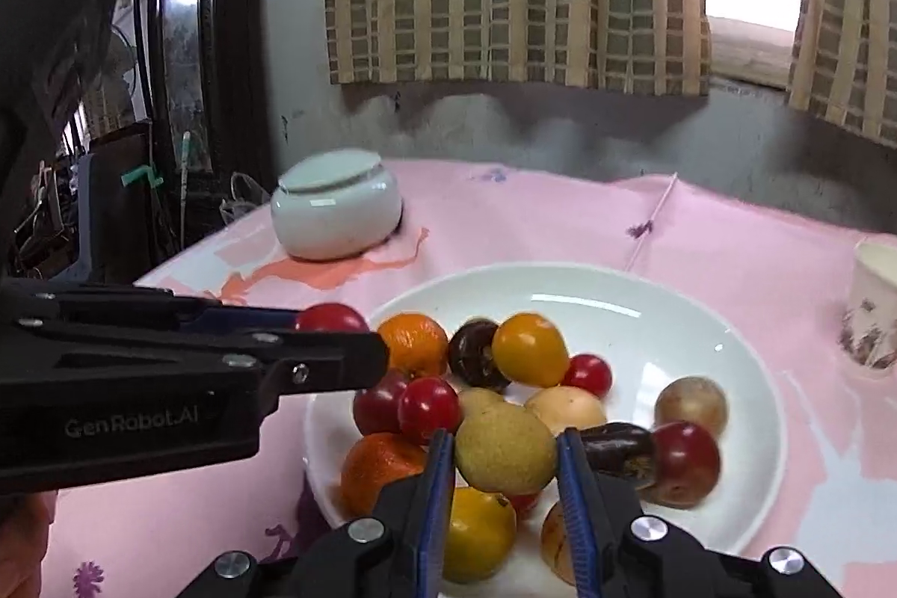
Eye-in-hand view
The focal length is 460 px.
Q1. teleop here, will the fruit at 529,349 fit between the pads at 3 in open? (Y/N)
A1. Y

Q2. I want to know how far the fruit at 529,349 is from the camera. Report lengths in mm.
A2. 232 mm

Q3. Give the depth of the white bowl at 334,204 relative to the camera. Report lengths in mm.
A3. 392 mm

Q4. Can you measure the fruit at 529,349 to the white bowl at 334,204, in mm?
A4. 265 mm

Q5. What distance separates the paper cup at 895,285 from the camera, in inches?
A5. 8.5 in

